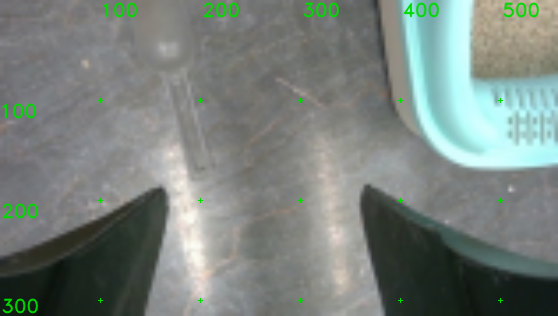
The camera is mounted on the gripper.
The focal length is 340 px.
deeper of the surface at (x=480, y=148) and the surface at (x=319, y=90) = The surface at (x=319, y=90).
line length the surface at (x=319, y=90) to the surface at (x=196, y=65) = 14.1 cm.
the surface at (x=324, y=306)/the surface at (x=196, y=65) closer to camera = The surface at (x=196, y=65).
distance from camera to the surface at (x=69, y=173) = 35.8 cm.
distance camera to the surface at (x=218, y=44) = 36.9 cm.
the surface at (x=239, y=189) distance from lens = 39.3 cm.
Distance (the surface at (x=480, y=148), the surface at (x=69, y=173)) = 41.3 cm.
